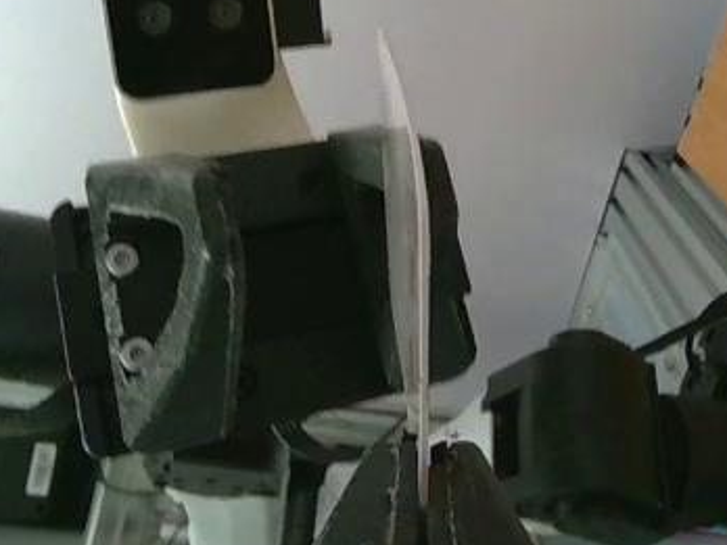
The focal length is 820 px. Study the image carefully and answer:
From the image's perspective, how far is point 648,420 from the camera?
0.365m

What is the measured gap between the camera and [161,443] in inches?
6.97

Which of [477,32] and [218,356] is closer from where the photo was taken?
[218,356]

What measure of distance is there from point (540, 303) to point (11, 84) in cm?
47.2

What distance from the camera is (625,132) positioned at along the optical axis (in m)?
0.647

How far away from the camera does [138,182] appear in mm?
158

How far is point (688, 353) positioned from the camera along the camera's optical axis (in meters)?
0.489

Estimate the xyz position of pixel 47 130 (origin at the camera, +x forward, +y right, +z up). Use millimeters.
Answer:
(644, -244, 111)

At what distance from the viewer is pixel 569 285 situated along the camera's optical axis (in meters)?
0.729

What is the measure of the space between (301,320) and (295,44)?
7.5 cm

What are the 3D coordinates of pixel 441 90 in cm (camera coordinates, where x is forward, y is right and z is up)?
(63.0, 6.1, 14.2)

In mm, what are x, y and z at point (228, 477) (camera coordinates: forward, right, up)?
(329, -51, -78)

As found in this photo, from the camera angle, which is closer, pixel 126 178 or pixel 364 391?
pixel 126 178

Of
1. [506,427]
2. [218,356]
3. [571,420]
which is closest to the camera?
[218,356]

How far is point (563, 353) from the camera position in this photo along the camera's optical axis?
14.72 inches

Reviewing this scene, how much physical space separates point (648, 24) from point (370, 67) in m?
0.215

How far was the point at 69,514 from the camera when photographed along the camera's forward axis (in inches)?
36.75

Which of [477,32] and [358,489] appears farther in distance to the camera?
[477,32]

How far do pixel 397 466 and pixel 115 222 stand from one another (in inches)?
4.46

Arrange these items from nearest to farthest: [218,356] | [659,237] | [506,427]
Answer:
[218,356], [506,427], [659,237]

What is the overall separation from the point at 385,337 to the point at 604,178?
518 mm

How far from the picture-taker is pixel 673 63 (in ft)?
2.015

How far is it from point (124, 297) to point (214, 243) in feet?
0.194
